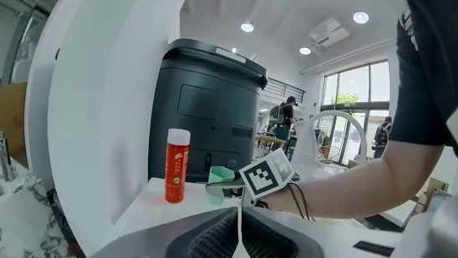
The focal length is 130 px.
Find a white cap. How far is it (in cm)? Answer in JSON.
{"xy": [179, 137], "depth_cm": 30.5}
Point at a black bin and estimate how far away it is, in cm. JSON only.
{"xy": [205, 120], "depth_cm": 51.1}
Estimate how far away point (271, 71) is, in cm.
549.5
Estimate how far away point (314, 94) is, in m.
5.661
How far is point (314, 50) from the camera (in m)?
4.494
